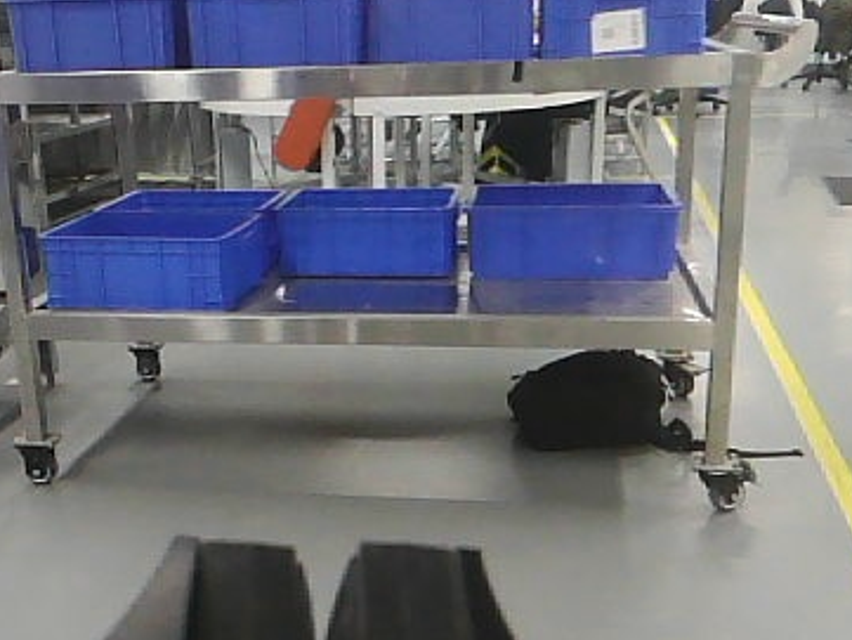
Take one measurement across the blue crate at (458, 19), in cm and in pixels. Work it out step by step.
Real size ≈ 30.2 cm
Endpoints: (368, 22), (531, 18)
Apparent size = √((531 - 368)² + (22 - 18)²) = 163 px
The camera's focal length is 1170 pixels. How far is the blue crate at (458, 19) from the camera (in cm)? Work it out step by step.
Depth = focal length × real size / apparent size = 1170 × 30.2 / 163 = 216.8 cm
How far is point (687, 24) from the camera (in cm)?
214.1
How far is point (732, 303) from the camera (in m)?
2.13
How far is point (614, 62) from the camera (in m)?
2.10
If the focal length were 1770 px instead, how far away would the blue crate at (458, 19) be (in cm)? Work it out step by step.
Depth = focal length × real size / apparent size = 1770 × 30.2 / 163 = 327.9 cm
